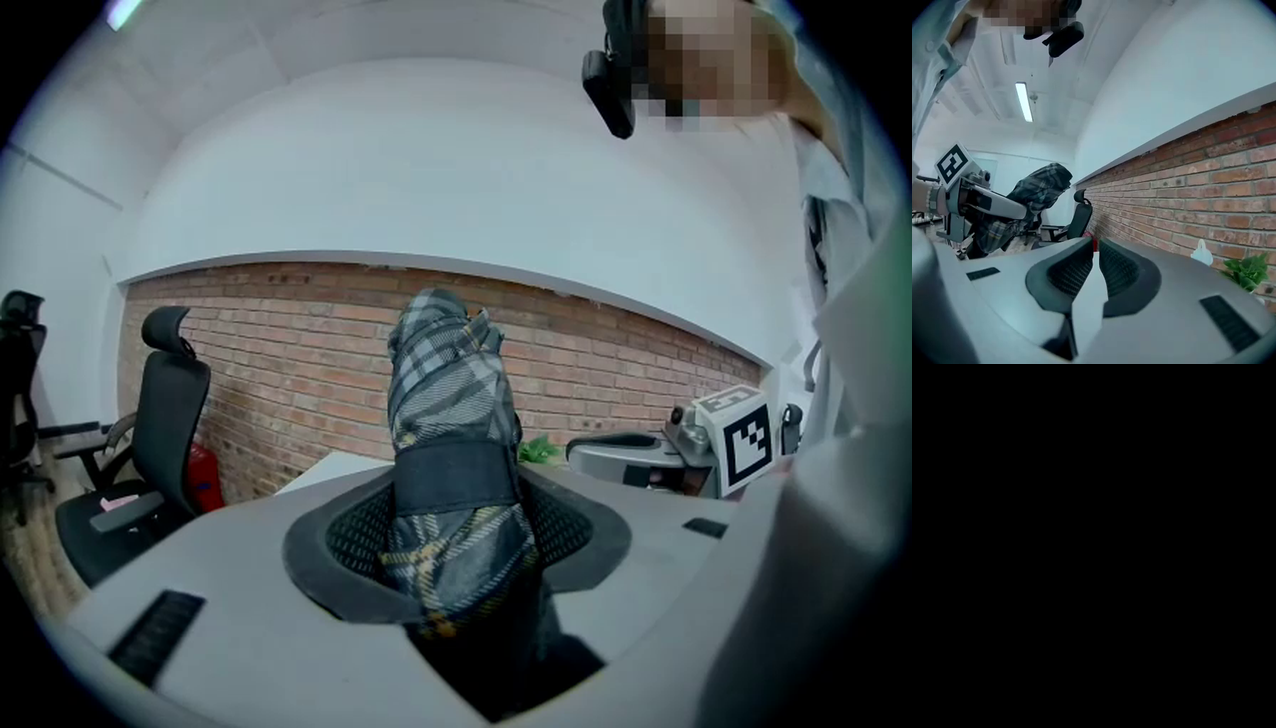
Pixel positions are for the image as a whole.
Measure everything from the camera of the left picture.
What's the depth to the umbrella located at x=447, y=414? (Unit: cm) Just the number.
9.4

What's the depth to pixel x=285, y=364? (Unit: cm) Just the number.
73.5

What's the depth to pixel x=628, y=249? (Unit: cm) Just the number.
61.7

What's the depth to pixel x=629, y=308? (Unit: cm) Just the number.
71.0

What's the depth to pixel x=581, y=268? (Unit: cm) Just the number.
61.5

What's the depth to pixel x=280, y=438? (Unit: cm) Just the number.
72.9

